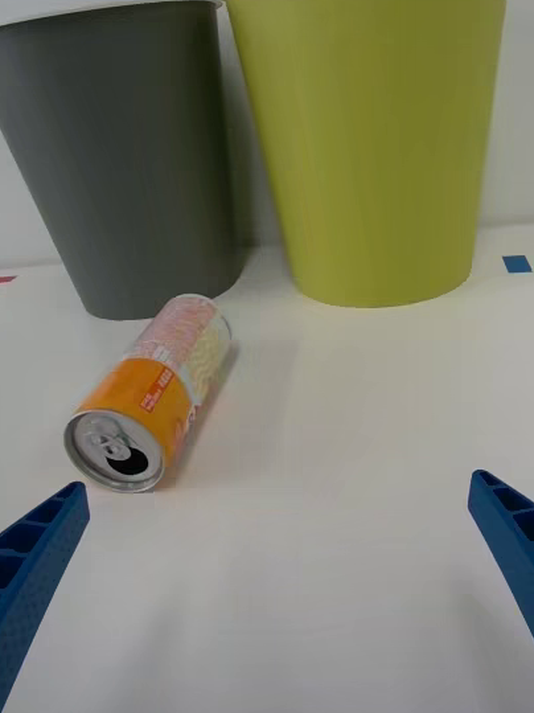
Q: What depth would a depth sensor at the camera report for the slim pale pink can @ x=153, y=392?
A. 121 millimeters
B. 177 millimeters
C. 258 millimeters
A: C
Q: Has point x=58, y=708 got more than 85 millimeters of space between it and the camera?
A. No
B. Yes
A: B
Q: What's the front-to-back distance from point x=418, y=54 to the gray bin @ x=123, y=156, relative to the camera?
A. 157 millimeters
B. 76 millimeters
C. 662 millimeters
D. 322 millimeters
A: B
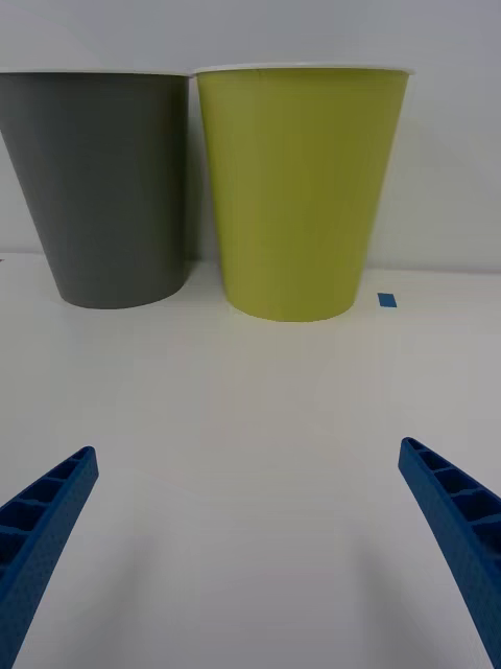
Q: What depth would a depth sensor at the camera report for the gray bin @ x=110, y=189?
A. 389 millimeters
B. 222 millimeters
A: A
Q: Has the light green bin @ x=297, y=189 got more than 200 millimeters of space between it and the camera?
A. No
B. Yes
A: B
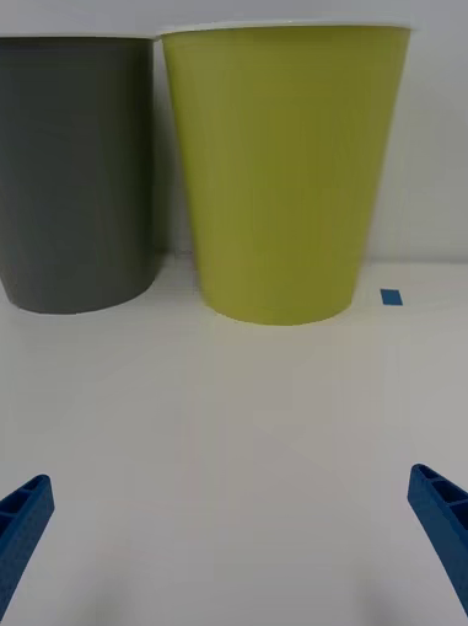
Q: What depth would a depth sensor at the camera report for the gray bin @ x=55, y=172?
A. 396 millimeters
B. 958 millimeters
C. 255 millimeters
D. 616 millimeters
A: A
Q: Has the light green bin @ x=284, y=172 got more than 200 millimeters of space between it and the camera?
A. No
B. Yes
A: B
